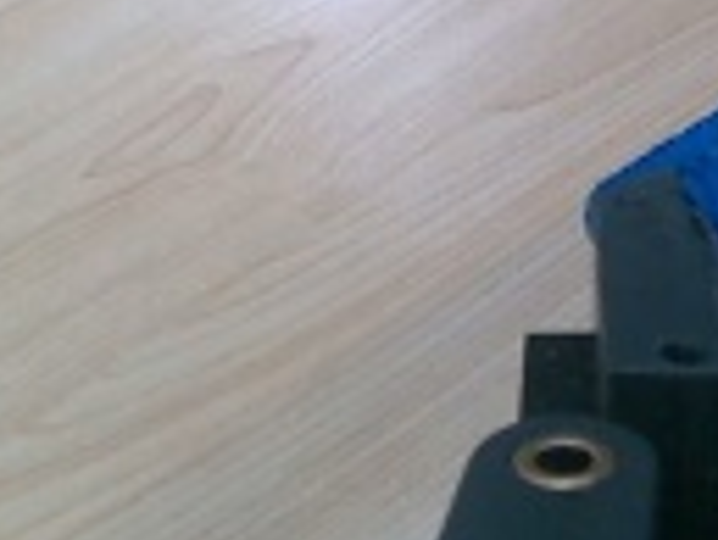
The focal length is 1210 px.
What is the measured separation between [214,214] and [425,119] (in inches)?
2.00

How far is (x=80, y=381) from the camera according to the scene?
24.2cm

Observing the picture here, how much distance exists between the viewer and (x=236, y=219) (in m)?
0.262

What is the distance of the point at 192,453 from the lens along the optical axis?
0.750 feet

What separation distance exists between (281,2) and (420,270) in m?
0.093

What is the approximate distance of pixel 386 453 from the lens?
0.730 ft

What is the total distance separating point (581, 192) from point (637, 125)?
23mm

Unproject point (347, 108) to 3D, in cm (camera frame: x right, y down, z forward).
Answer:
(-0.2, -3.7, 27.8)

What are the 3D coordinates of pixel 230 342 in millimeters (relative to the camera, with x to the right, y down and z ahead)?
(-23, 14, 242)

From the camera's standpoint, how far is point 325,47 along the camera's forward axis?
293 millimetres

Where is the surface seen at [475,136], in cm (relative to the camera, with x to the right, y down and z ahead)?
(2.7, -3.0, 26.8)

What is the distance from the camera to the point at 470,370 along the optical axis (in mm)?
230

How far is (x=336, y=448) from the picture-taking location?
22.5 centimetres

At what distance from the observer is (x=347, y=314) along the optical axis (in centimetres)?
24.3

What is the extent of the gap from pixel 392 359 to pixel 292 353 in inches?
0.76

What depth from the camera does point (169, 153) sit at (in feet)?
0.908

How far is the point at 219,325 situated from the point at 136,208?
3.8cm
